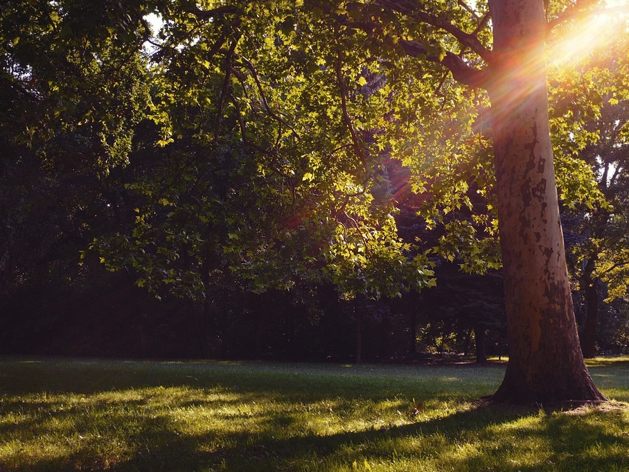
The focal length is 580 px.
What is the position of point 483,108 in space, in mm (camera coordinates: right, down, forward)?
(5897, -4447, 20441)

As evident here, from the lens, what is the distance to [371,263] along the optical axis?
1306 cm

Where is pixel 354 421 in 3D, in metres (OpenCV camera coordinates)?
(0.53, 2.49, 7.76)

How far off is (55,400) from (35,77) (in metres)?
7.42

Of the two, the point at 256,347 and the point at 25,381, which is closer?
the point at 25,381

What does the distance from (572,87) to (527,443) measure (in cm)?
1036

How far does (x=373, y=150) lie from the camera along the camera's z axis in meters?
14.5

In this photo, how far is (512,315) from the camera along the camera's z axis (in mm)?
9545

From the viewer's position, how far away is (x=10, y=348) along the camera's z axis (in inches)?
1513

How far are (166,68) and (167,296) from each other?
25.2 meters

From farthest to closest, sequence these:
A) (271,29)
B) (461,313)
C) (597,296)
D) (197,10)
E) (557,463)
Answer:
(597,296), (461,313), (271,29), (197,10), (557,463)

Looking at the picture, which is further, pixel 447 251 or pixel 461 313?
pixel 461 313

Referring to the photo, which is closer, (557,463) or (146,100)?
(557,463)

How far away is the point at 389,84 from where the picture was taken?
13578 mm

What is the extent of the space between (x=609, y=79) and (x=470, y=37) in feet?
20.2

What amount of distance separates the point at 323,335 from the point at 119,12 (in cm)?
3193

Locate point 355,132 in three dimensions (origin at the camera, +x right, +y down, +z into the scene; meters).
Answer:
(1.00, -2.53, 14.15)

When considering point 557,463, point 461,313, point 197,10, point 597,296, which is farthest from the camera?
point 597,296

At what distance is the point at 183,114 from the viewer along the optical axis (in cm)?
1249

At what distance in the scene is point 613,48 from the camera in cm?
1420

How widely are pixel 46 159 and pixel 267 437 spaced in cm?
1439

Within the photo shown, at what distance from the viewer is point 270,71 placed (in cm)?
1416

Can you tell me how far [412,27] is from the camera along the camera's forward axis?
34.4 ft
